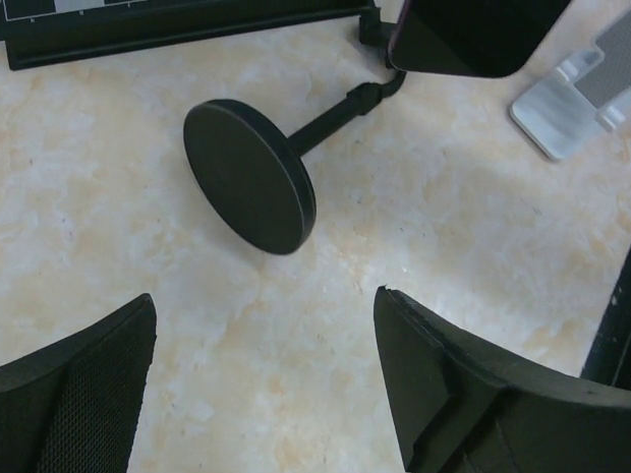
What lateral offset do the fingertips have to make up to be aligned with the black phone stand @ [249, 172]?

left: 1.3 cm

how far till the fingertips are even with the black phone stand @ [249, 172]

12.7 cm

